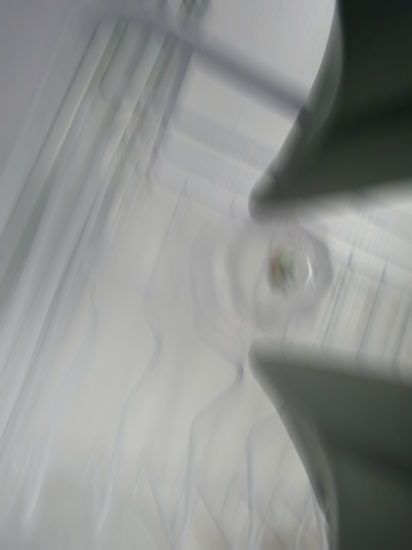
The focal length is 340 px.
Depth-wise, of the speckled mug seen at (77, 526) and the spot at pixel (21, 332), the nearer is the speckled mug seen at (77, 526).
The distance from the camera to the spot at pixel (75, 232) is 8.0 inches.
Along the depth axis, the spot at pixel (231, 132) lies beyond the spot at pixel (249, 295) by 3.9 inches.
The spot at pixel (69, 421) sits 8.2 inches from the camera.
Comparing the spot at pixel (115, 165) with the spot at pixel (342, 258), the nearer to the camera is the spot at pixel (115, 165).
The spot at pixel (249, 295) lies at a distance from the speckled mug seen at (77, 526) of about 4.8 inches.
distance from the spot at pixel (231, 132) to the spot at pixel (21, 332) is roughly 7.1 inches
